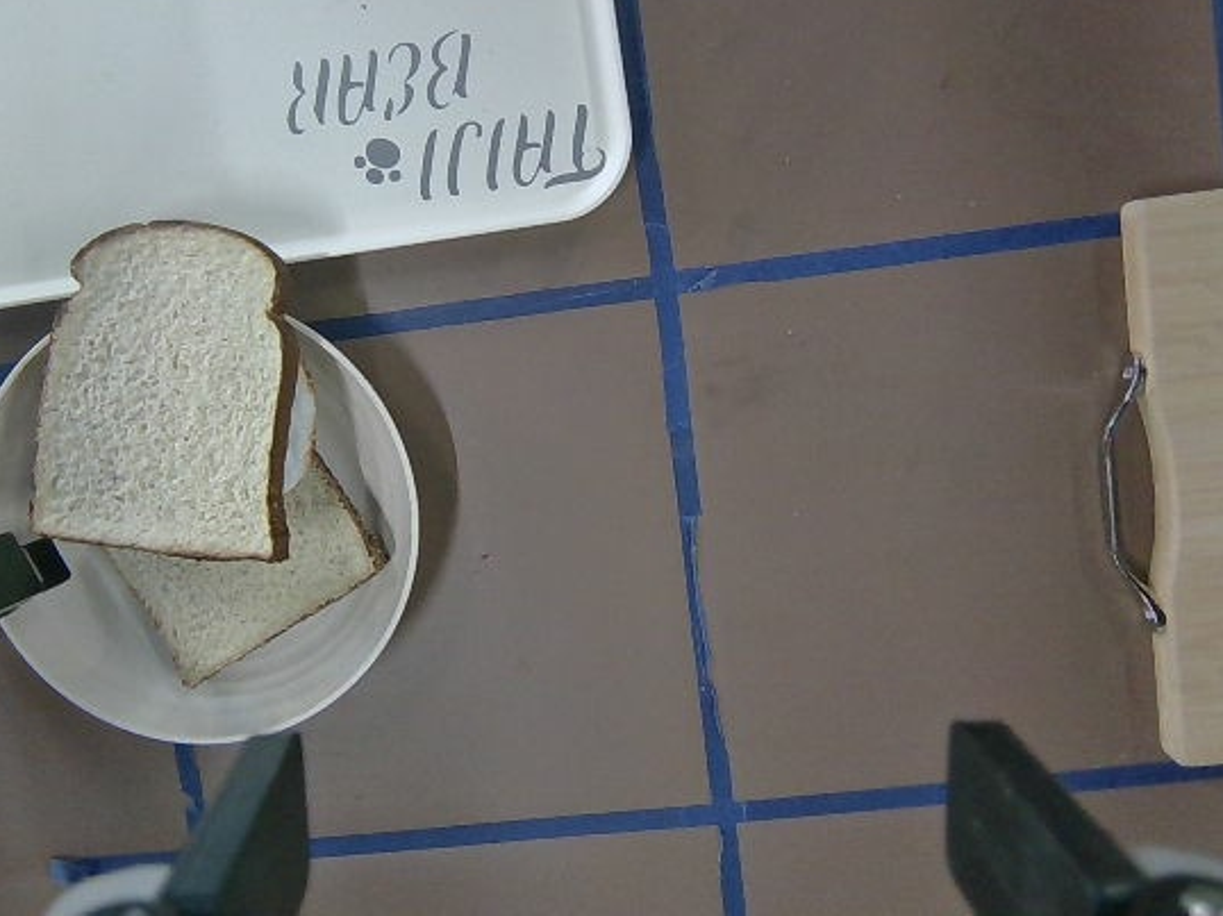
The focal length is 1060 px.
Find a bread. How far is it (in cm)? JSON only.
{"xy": [176, 346], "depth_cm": 42.8}
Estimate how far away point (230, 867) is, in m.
0.11
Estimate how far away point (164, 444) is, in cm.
42.7
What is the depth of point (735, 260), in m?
0.45
